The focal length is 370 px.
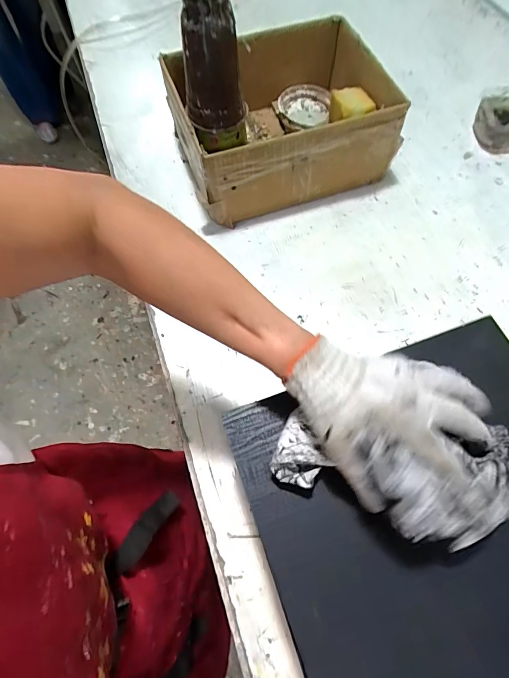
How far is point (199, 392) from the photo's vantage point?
49.0 cm

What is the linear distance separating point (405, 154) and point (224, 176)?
1.138 ft

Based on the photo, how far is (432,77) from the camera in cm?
77.9

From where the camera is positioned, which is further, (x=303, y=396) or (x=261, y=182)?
(x=261, y=182)

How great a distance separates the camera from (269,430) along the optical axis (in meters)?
0.322

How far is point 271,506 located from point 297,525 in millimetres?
25

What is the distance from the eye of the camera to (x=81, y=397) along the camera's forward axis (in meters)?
1.402

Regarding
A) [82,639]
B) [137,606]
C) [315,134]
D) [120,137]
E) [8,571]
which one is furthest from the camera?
[120,137]

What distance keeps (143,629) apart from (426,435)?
321 millimetres

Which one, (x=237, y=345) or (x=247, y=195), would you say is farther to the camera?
(x=247, y=195)

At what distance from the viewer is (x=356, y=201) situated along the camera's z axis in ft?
2.045

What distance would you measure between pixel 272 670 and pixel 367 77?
0.791 meters

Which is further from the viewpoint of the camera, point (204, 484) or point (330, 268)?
point (330, 268)

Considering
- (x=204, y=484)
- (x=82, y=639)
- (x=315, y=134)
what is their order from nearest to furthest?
1. (x=82, y=639)
2. (x=204, y=484)
3. (x=315, y=134)

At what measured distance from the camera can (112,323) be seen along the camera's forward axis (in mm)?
1554

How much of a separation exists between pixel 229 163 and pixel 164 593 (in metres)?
0.528

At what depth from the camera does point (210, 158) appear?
1.667ft

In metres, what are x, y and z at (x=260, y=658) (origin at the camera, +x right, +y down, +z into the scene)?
(0.006, 0.323, 0.361)

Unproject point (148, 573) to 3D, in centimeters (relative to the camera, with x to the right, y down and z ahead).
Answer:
(-10.7, 23.9, 36.9)

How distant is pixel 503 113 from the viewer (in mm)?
658

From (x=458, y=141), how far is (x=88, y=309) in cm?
142.6

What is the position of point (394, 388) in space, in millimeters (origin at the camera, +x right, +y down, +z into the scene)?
(103, 37, 268)

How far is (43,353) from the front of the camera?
1515mm
